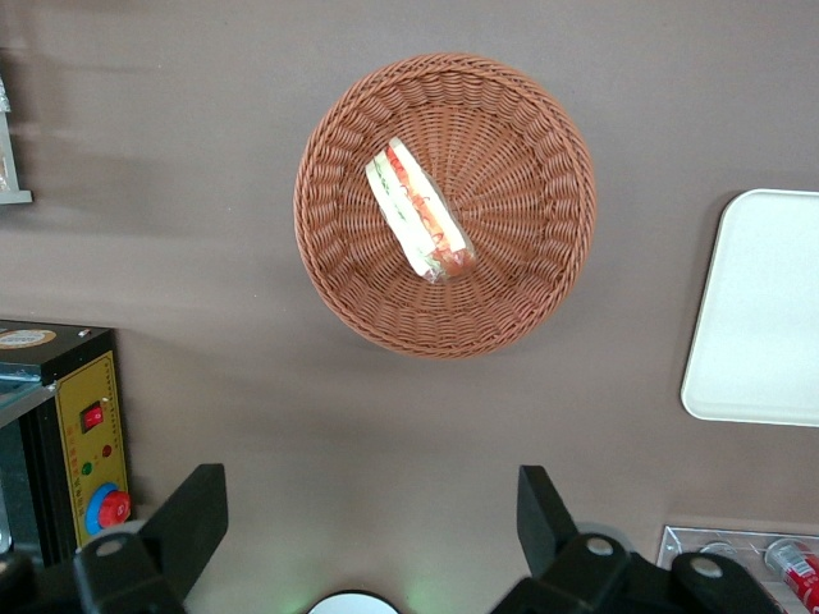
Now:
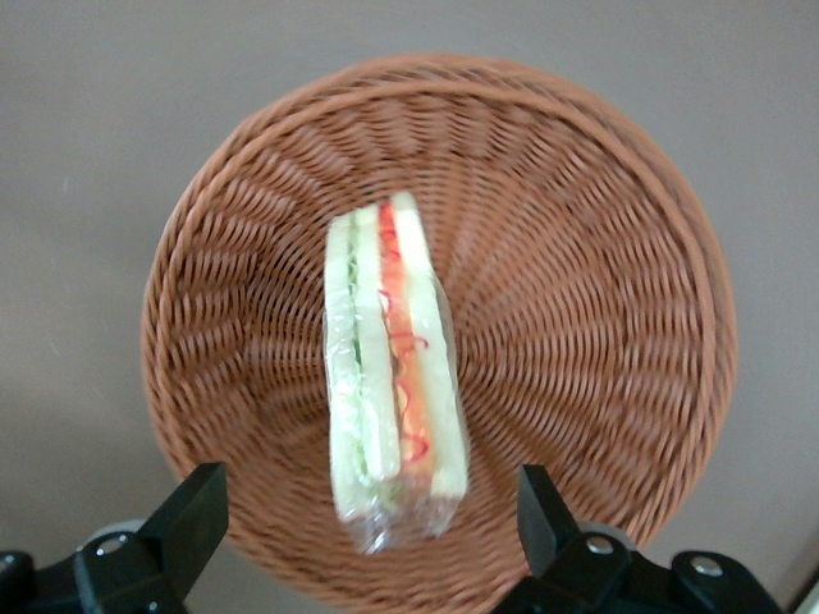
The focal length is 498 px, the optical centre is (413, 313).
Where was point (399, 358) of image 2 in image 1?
[419, 209]
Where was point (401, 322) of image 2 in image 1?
[414, 195]
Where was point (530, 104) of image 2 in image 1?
[432, 71]
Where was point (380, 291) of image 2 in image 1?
[401, 185]
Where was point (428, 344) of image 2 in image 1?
[429, 198]
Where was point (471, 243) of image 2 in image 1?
[438, 149]
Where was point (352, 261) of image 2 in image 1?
[382, 179]
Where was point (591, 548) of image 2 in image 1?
on the gripper
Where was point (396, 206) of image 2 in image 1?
[393, 146]
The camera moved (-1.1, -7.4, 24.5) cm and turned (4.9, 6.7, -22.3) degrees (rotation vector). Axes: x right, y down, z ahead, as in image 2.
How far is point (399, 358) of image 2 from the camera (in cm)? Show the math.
Match in image 1: (419, 209)
Lens distortion: small
With the camera's turn undone = (419, 209) rotated by (-4.9, -6.7, 22.3) degrees = (393, 250)
Shift in y = 250 - 358 = -108 px
Pixels from centre = 250 - 313 = -63 px
Depth = (focal length · move down - pixels from centre · move ahead) / shift = (498 · (-7.4) - (-63) · 24.5) / (-108) = (-3685.2 - (-1543.5)) / (-108) = -2141.7 / (-108) = 19.8 cm
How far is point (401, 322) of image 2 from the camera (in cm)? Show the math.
Match in image 1: (414, 195)
Lens distortion: small
With the camera's turn undone = (414, 195) rotated by (-4.9, -6.7, 22.3) degrees = (393, 236)
Shift in y = 236 - 322 = -86 px
Pixels from centre = 236 - 313 = -77 px
Depth = (focal length · move down - pixels from centre · move ahead) / shift = (498 · (-7.4) - (-77) · 24.5) / (-86) = (-3685.2 - (-1886.5)) / (-86) = -1798.7 / (-86) = 20.9 cm
